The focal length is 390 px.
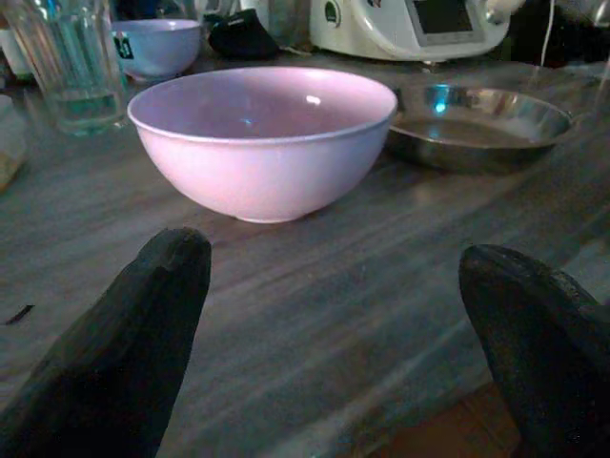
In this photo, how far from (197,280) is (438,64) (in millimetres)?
546

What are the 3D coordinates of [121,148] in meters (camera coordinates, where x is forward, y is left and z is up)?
(0.294, 0.145, 0.062)

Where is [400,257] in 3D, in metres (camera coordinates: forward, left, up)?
(0.181, -0.043, -0.013)

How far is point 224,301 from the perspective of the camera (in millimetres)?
158

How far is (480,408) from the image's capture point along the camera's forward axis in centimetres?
12.0

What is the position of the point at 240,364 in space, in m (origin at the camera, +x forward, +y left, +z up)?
(0.134, 0.024, -0.047)

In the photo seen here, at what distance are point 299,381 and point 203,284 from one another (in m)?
0.054

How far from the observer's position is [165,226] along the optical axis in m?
0.204

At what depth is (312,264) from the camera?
0.177 metres

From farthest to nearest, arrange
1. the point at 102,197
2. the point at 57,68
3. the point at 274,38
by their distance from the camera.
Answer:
the point at 274,38, the point at 57,68, the point at 102,197

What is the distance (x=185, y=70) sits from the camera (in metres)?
0.510

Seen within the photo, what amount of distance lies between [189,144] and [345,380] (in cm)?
10.9

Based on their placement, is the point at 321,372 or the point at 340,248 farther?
the point at 340,248

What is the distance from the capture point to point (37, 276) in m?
0.172

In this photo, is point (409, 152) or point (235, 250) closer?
point (235, 250)

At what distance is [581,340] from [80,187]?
26.6 cm

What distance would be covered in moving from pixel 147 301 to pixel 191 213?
15.5cm

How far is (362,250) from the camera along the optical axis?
0.608 feet

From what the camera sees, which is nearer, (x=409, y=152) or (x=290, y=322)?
(x=290, y=322)

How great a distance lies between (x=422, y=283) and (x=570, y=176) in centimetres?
15.8

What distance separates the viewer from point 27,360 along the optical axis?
0.445ft

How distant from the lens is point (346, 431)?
11.5 cm

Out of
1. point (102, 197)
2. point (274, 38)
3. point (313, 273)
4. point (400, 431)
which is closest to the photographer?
point (400, 431)
